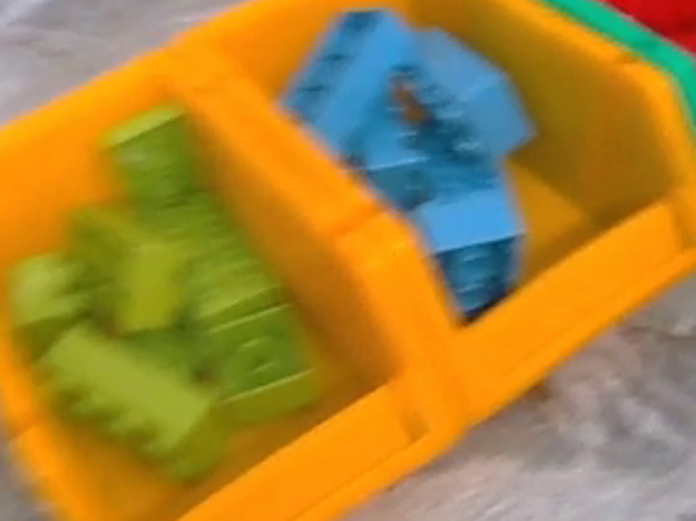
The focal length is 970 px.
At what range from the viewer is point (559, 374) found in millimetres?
356

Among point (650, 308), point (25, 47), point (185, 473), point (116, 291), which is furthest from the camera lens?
point (25, 47)

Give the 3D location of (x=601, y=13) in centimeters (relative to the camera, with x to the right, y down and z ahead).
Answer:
(9.2, -9.1, 35.9)

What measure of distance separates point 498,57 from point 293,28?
0.083 metres

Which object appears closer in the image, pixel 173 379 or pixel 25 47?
pixel 173 379

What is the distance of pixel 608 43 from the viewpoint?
0.351 meters

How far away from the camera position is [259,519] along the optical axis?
11.26 inches

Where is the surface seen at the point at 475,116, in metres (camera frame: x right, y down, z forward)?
(0.048, -0.055, 0.373)

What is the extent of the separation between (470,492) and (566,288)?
75mm

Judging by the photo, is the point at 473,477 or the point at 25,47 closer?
the point at 473,477

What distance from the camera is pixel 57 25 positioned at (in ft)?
1.691

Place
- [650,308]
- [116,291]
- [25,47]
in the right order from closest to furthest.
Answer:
1. [116,291]
2. [650,308]
3. [25,47]

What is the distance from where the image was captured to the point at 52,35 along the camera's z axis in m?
0.511

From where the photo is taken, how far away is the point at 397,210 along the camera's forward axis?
39.2 centimetres

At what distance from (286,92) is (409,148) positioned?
0.056m

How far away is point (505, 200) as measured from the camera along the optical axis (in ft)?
1.058

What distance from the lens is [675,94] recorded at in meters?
0.337

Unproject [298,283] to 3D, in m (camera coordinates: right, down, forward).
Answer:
(-0.018, 0.008, 0.345)

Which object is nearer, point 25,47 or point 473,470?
point 473,470

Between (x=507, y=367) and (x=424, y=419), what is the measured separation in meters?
0.035

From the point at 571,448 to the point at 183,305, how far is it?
5.64 inches

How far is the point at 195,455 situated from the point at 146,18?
11.19 inches

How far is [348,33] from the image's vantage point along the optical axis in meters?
0.389
